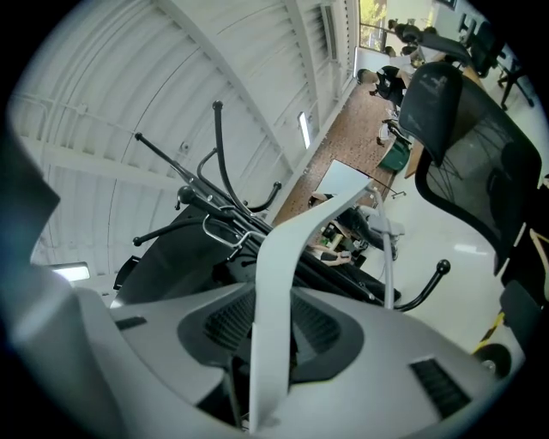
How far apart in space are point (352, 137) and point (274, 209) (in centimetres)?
341.9

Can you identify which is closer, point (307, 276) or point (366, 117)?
point (307, 276)

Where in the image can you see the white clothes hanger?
[280, 245]

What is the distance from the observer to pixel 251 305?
0.10 meters

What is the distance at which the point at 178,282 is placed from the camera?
1.163 ft

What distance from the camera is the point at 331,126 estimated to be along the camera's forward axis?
356.4 cm

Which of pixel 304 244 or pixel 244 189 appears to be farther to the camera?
pixel 244 189

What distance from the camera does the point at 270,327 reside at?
88mm

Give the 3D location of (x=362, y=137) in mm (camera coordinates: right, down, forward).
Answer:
(2776, -2513, 3194)

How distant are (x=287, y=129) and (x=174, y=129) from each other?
241.8cm

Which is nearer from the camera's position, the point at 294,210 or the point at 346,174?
the point at 346,174

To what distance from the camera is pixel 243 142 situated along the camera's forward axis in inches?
79.46

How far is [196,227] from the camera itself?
45.3 centimetres

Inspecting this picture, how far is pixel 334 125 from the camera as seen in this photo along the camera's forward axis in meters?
3.53

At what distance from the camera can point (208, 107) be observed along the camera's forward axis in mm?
1215

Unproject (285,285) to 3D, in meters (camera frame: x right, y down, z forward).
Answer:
(0.010, 0.058, 0.105)

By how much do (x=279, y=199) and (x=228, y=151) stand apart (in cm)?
228.6

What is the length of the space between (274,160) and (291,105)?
4.398 feet

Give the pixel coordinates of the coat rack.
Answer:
(219, 162)
